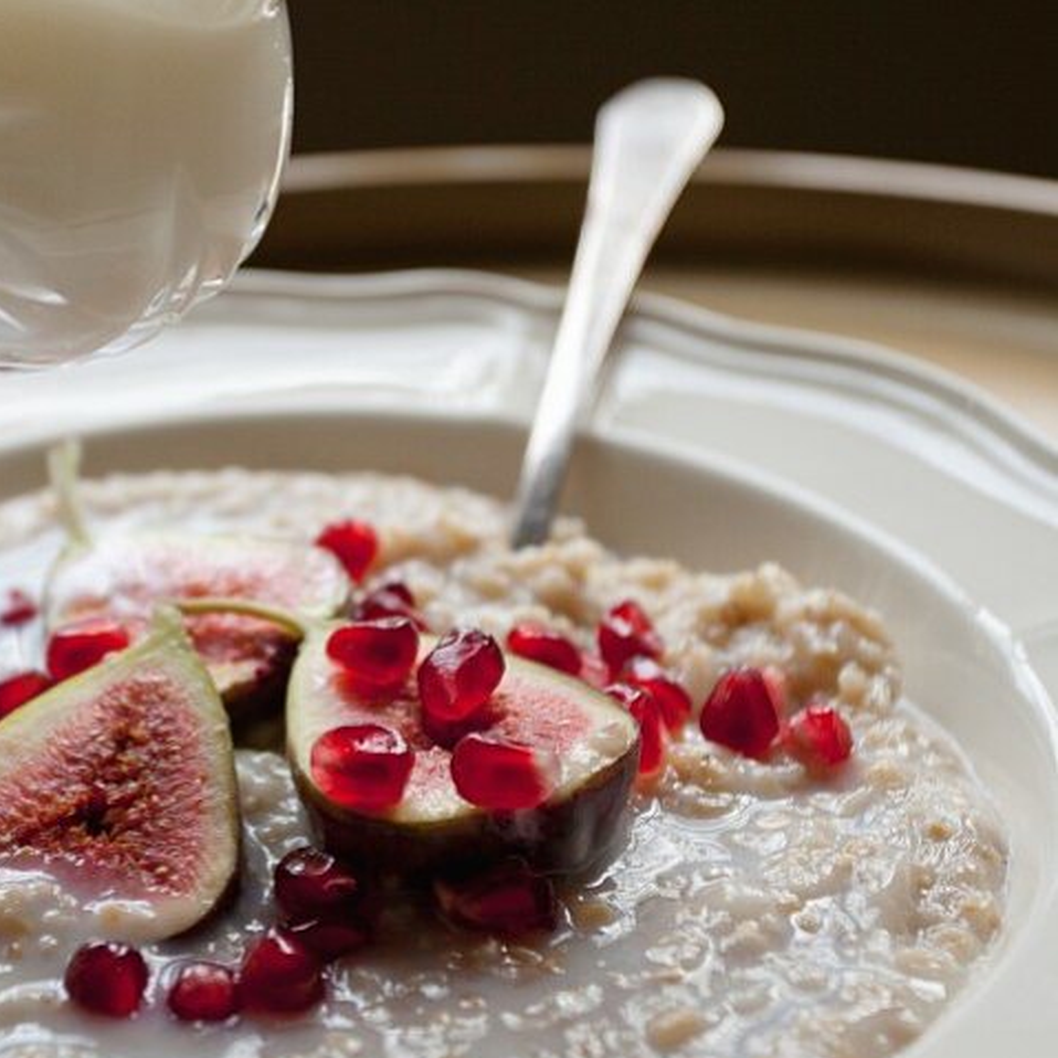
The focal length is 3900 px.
Q: What's farther from the viewpoint: the halved fig near (431,794) or the silver spoon?
(A) the silver spoon (B) the halved fig
A: A
Q: Compute the depth of the porridge near (290,860) in camera coordinates.
(A) 43.6cm (B) 81.7cm
A: A
